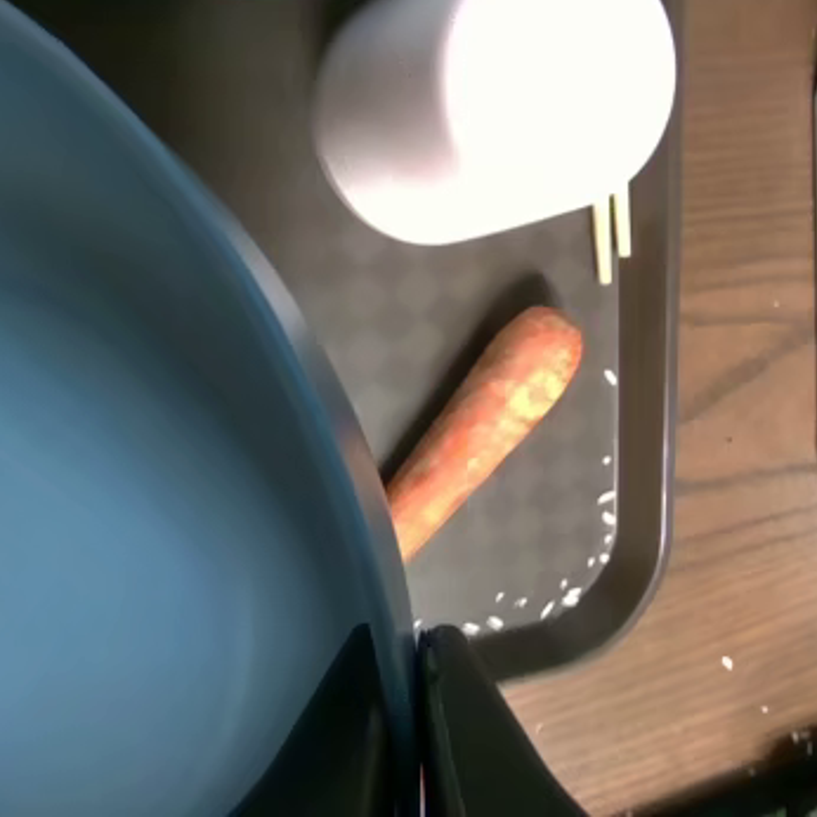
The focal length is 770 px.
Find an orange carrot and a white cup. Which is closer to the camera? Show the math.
Orange carrot: pixel (515, 383), depth ~ 23.4 cm
White cup: pixel (499, 72), depth ~ 15.7 cm
Depths: 15.7 < 23.4
Closer: white cup
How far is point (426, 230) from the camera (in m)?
0.224
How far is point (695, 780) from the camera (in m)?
0.335
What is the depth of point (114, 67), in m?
0.209
